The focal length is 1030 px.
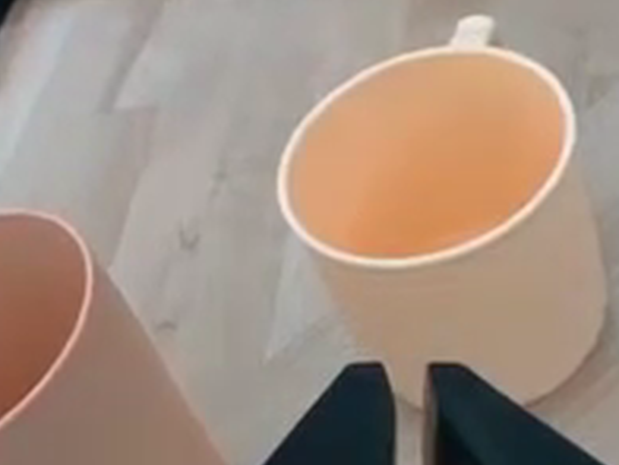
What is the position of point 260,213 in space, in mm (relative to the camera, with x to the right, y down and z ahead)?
(-23, -9, 495)

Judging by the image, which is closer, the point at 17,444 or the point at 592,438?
the point at 17,444

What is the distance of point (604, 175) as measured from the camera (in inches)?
14.88

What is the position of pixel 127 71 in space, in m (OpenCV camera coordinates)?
(-0.109, -0.097, 0.619)

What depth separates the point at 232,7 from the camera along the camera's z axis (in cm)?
62.7

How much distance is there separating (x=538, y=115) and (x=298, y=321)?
177 millimetres

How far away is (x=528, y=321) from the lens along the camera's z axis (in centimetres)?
29.3

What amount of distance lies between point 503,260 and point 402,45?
298mm

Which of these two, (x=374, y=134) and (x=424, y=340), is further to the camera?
(x=374, y=134)

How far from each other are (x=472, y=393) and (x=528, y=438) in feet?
0.039

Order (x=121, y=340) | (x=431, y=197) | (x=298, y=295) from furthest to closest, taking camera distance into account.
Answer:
(x=298, y=295), (x=431, y=197), (x=121, y=340)

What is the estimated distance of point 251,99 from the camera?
21.99 inches

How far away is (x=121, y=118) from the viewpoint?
1.928 ft

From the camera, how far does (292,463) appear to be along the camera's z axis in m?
0.080

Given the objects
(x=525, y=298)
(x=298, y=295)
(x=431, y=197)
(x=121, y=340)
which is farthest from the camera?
(x=298, y=295)

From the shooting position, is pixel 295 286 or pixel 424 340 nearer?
pixel 424 340

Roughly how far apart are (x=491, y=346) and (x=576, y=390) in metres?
0.048

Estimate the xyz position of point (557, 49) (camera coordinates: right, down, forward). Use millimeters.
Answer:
(122, -90, 502)

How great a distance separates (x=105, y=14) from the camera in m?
0.672

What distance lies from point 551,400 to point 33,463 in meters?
0.166

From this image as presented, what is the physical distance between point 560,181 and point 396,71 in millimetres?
73

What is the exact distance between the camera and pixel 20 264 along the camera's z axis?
0.274 m

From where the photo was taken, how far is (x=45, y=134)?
0.604 metres
